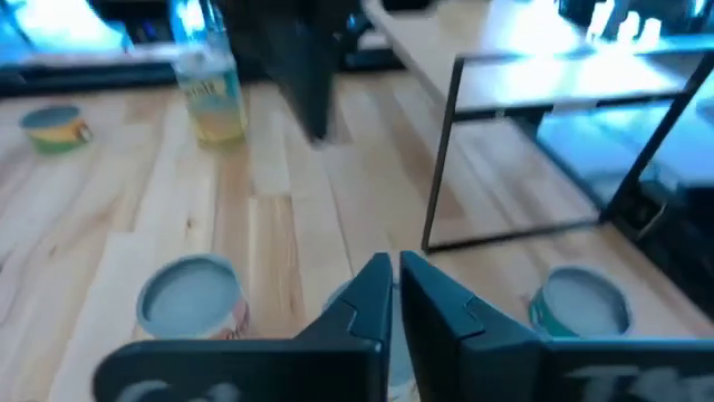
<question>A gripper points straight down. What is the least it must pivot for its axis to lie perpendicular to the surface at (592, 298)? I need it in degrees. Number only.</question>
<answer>3</answer>
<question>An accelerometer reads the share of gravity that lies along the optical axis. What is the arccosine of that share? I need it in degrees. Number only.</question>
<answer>48</answer>
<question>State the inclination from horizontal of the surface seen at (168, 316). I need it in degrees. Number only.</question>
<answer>11</answer>
